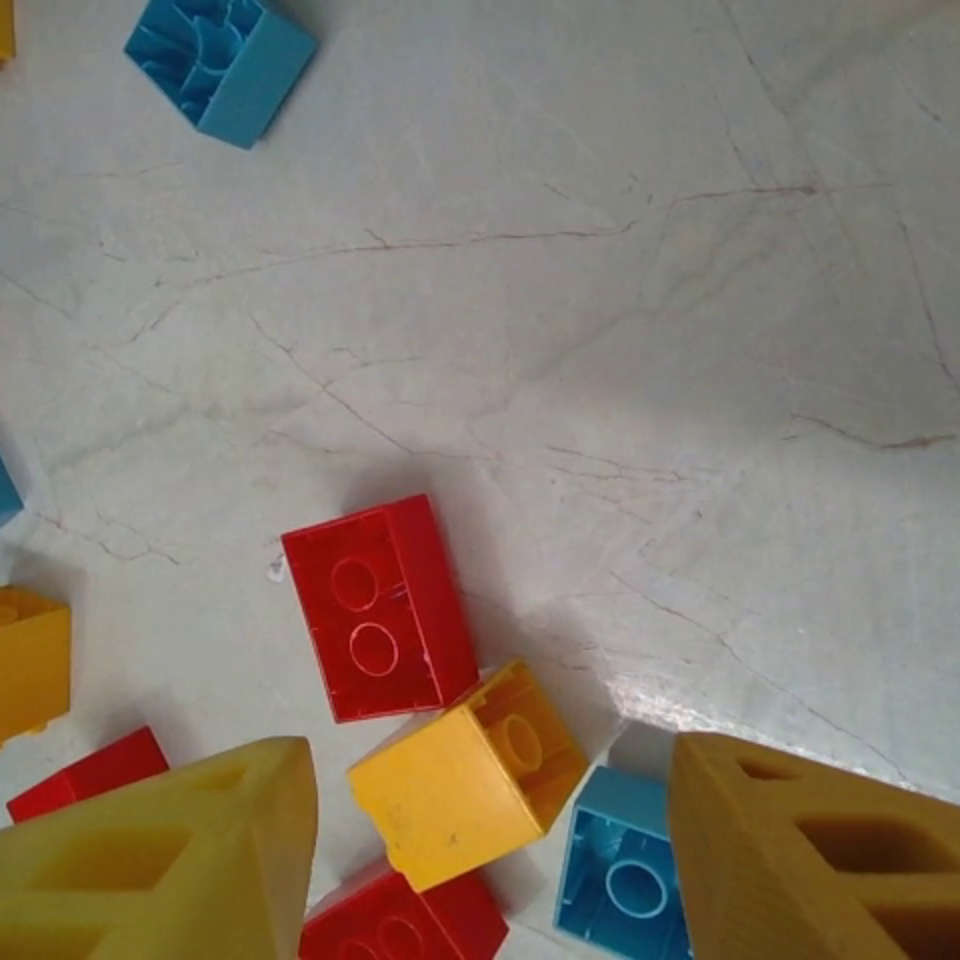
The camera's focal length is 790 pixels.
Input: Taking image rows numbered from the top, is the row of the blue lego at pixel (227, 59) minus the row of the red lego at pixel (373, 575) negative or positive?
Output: negative
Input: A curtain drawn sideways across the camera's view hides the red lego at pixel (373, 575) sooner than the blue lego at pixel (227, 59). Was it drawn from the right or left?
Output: right
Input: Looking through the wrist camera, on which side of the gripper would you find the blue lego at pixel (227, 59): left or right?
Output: left
